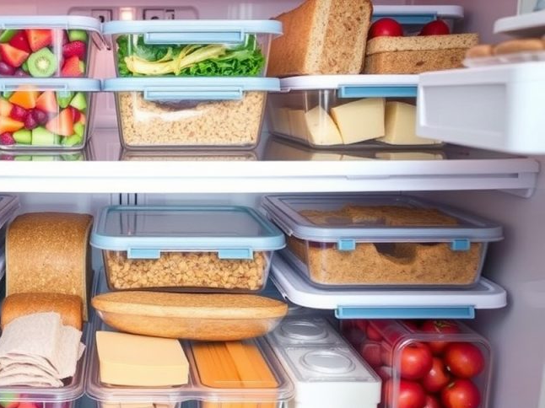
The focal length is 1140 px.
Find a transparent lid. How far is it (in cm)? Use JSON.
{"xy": [376, 218], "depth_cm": 98.3}
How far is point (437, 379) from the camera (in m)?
0.948
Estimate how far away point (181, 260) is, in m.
0.970
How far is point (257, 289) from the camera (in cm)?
98.9
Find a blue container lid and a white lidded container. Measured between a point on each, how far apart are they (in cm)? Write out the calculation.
Blue container lid: pixel (184, 230), depth ≈ 100.4 cm
White lidded container: pixel (326, 394), depth ≈ 93.1 cm
Offset in the image plane ≈ 17.5 cm
Depth offset = 100.4 - 93.1 = 7.3 cm
Straight-line distance = √(offset in the image plane² + depth offset²) = √(17.5² + 7.3²) = 19.0 cm
